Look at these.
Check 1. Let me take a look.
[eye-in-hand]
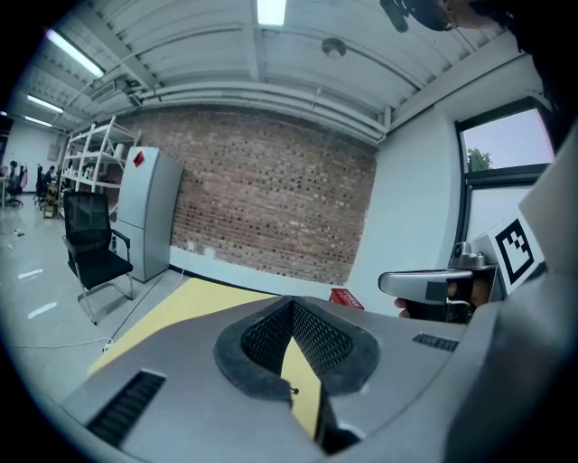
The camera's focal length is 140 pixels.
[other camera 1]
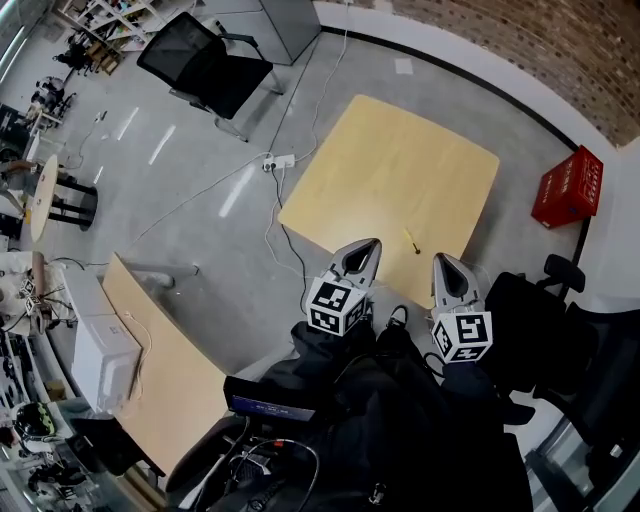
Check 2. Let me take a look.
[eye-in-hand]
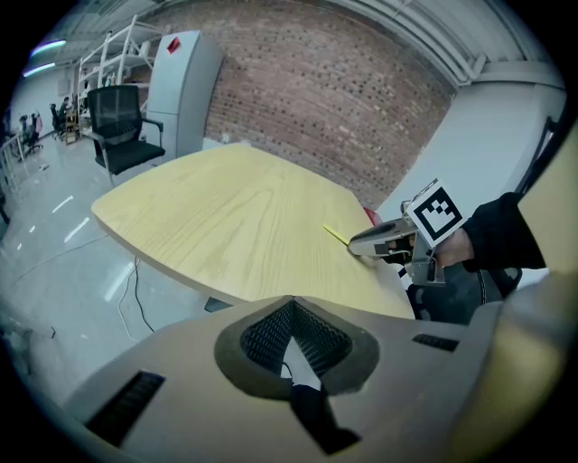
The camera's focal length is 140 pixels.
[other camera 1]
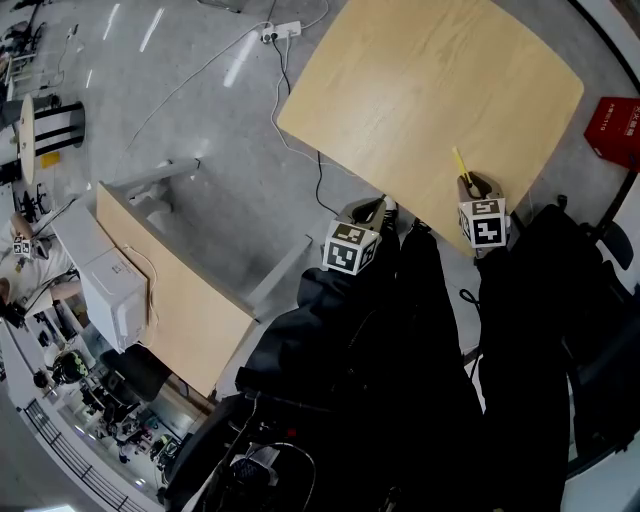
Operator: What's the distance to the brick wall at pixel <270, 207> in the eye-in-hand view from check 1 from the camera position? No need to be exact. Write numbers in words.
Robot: One hundred sixty-three centimetres
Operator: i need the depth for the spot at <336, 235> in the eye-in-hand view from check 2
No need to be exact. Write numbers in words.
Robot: Twenty-seven centimetres
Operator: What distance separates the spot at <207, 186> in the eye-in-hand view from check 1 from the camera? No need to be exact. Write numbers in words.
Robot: One hundred fifty-one centimetres
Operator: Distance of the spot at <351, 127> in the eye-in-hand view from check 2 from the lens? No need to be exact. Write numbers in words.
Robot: One hundred twenty centimetres
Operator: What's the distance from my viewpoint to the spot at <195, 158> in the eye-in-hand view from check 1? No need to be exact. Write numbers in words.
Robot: One hundred forty-four centimetres
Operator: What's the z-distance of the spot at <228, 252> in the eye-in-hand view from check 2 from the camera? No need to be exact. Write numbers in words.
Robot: Fifteen centimetres
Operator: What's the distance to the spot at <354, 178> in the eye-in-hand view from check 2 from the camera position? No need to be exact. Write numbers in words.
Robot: One hundred fifty-five centimetres
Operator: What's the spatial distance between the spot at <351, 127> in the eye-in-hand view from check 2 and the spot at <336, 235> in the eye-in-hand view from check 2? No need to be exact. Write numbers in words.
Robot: One hundred fifty-six centimetres
